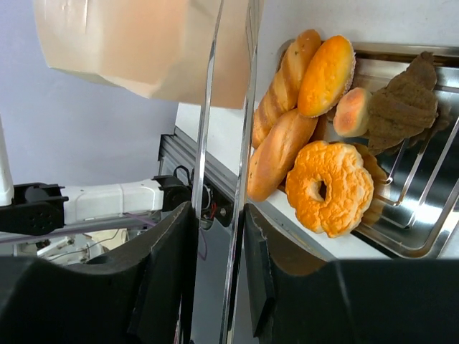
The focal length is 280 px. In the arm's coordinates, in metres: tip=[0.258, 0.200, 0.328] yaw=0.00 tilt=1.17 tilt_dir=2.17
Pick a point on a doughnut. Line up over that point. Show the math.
Doughnut: pixel (333, 165)
Going straight down, the gripper lands at: (432, 187)
Error right in the image ≈ -0.110 m
Error up in the image ≈ 0.027 m
Image right, in the arm's axes = (cos(yaw), sin(yaw)) = (cos(0.00), sin(0.00)) = (1.000, 0.000)
Image up, in the arm's axes = (-sin(yaw), cos(yaw)) = (0.000, 1.000)
Move = error right × image right + error up × image up = -0.110 × (1.000, 0.000) + 0.027 × (0.000, 1.000) = (-0.110, 0.027) m
Goal = tip + move = (0.258, 0.200) + (-0.110, 0.027) = (0.148, 0.227) m
Distance to move = √((-0.110)² + 0.027²) = 0.113 m
Lined up before moving (within 0.02 m)? 0.113 ≥ 0.02, so no
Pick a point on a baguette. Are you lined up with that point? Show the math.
Baguette: pixel (280, 99)
Going straight down, the gripper lands at: (432, 187)
Error right in the image ≈ -0.207 m
Error up in the image ≈ 0.137 m
Image right, in the arm's axes = (cos(yaw), sin(yaw)) = (cos(0.00), sin(0.00)) = (1.000, 0.000)
Image up, in the arm's axes = (-sin(yaw), cos(yaw)) = (0.000, 1.000)
Move = error right × image right + error up × image up = -0.207 × (1.000, 0.000) + 0.137 × (0.000, 1.000) = (-0.207, 0.137) m
Goal = tip + move = (0.258, 0.200) + (-0.207, 0.137) = (0.051, 0.337) m
Distance to move = √((-0.207)² + 0.137²) = 0.248 m
Lined up (within 0.02 m)? 0.248 ≥ 0.02, so no
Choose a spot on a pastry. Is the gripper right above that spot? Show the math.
Pastry: pixel (328, 75)
Going straight down, the gripper lands at: (432, 187)
Error right in the image ≈ -0.108 m
Error up in the image ≈ 0.151 m
Image right, in the arm's axes = (cos(yaw), sin(yaw)) = (cos(0.00), sin(0.00)) = (1.000, 0.000)
Image up, in the arm's axes = (-sin(yaw), cos(yaw)) = (0.000, 1.000)
Move = error right × image right + error up × image up = -0.108 × (1.000, 0.000) + 0.151 × (0.000, 1.000) = (-0.108, 0.151) m
Goal = tip + move = (0.258, 0.200) + (-0.108, 0.151) = (0.150, 0.351) m
Distance to move = √((-0.108)² + 0.151²) = 0.186 m
Lined up (within 0.02 m)? 0.186 ≥ 0.02, so no
